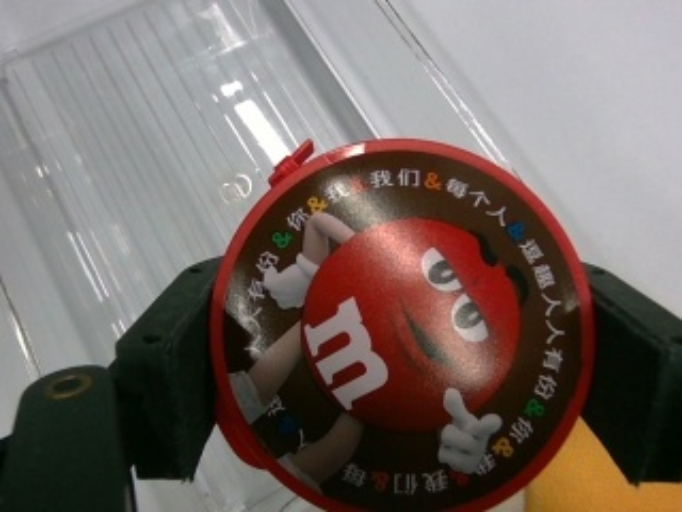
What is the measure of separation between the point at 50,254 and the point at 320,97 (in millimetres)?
151

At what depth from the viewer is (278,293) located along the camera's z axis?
69mm

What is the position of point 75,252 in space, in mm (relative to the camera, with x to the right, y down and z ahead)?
(-123, -1, 216)

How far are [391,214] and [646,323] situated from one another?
4.0 cm

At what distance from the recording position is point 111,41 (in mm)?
245

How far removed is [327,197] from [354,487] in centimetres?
4.3

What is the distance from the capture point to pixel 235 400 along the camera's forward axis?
0.224ft

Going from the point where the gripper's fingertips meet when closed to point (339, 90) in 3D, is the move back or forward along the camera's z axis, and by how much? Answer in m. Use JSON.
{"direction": "forward", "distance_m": 0.128}

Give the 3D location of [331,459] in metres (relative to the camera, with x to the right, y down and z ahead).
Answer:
(-0.001, 0.030, 0.067)

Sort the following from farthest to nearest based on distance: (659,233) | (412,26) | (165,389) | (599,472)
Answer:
1. (412,26)
2. (659,233)
3. (599,472)
4. (165,389)

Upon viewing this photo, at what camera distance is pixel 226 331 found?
6.9 cm

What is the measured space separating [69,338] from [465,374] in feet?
0.649

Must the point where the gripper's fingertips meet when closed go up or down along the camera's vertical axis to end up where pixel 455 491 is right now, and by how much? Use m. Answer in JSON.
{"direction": "down", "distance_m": 0.028}

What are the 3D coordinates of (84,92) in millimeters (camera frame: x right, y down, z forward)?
(-131, -83, 237)

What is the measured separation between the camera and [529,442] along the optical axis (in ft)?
0.220

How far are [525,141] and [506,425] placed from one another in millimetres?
201

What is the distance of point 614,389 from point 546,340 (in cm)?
1.4

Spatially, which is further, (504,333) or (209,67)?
(209,67)

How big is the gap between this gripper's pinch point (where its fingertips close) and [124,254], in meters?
0.152

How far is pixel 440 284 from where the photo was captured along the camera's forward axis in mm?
67

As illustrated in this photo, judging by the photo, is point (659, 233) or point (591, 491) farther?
point (659, 233)

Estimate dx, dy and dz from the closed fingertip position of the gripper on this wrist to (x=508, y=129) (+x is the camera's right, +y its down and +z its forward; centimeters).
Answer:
(7.6, -7.2, 12.5)

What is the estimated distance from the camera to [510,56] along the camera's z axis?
249 millimetres

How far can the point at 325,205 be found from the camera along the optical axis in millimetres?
69

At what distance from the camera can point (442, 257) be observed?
0.068 meters

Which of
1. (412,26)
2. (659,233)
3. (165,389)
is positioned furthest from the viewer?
(412,26)

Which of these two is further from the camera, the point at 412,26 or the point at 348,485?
the point at 412,26
